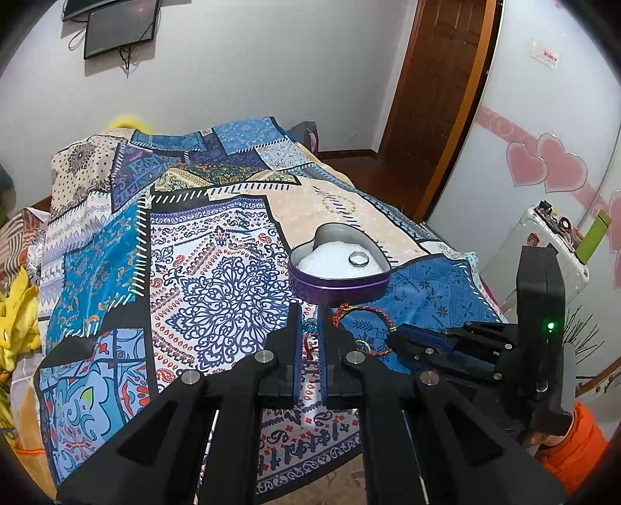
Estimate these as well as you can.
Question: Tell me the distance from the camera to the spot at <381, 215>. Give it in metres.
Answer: The spot at <381, 215> lies at roughly 0.356 m from the camera.

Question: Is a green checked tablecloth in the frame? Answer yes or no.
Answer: No.

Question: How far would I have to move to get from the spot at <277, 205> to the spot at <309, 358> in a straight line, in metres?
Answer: Straight-line distance, the spot at <277, 205> to the spot at <309, 358>: 0.224 m.

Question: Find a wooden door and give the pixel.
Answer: <438, 86>

